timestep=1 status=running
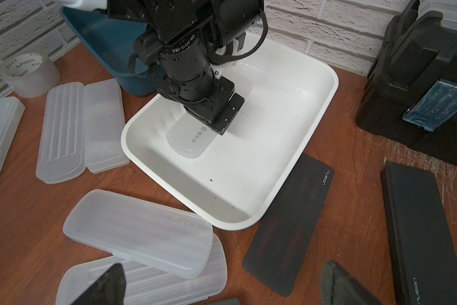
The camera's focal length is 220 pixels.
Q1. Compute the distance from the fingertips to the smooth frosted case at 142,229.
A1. I'd put it at 25.0 centimetres.

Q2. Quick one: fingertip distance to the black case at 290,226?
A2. About 23.9 centimetres straight-line.

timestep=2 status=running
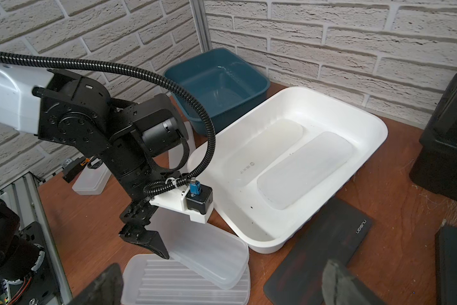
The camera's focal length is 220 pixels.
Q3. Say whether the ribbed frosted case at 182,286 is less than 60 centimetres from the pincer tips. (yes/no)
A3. yes

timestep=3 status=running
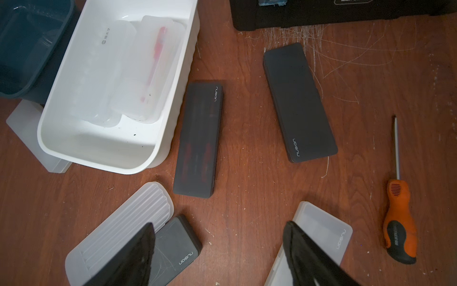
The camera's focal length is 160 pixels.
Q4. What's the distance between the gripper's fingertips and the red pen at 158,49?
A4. 32.3 centimetres.

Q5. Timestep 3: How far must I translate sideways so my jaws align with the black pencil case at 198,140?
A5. About 4.2 centimetres left.

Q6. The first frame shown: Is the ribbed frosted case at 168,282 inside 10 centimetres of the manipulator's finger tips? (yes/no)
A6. no

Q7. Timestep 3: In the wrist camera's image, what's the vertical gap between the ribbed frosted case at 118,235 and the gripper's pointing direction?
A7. 17.9 centimetres down.

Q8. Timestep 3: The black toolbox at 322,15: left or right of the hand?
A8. That's right.

